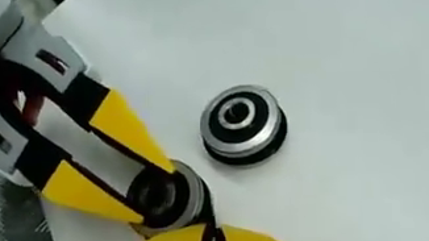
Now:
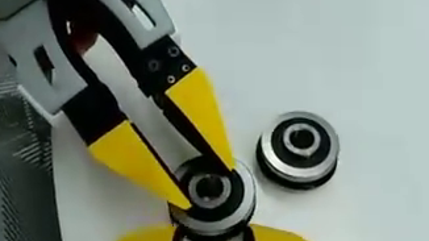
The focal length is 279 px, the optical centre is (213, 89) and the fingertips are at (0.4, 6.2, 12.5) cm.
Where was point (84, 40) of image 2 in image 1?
[34, 103]
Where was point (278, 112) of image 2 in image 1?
[211, 98]
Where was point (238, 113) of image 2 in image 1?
[180, 112]
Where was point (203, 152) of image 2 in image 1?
[144, 164]
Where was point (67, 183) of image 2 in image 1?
[60, 234]
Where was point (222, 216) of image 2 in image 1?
[174, 218]
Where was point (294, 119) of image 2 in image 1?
[225, 98]
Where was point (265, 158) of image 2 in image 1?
[209, 145]
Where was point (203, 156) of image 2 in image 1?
[146, 167]
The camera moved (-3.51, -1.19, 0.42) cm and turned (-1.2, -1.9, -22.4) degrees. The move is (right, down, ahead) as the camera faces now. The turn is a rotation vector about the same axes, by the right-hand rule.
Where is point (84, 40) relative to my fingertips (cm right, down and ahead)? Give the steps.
Match in image 1: (34, 103)
Lens distortion: too large to triangulate
Estimated depth ~ 16.4 cm
Right of the camera ~ -8.3 cm
Down from the camera ~ -3.2 cm
From the fingertips = (right, down, depth) - fingertips = (-8.3, -3.2, 16.4) - (0.4, 6.2, 12.5) = (-8.7, -9.4, 3.9) cm
If I closed now, would that point be between the fingertips? no
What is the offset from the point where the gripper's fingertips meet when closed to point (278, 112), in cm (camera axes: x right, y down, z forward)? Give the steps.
Match in image 1: (211, 98)
Lens distortion: small
Without the rotation = (211, 98) rotated by (1.2, 1.9, 22.4) degrees = (218, 93)
Disparity in x = 218 - 278 = -60 px
Pixels from centre = 218 - 213 = 5 px
Depth = (focal length * move right - pixels from centre * move ahead) / disparity = (279 * (-3.51) - 5 * 0.42) / (-60) = (-979.29 - 2.1) / (-60) = -981.39 / (-60) = 16.4 cm
Right of the camera = (x - centre x) * depth / focal length = (278 - 213) * 16.4 / 279 = 3.8 cm
Down from the camera = (y - centre y) * depth / focal length = (112 - 89) * 16.4 / 279 = 1.4 cm
From the fingertips = (right, down, depth) - fingertips = (3.8, 1.4, 16.4) - (0.4, 6.2, 12.5) = (3.4, -4.8, 3.9) cm
If I closed now, would that point be between the fingertips? no
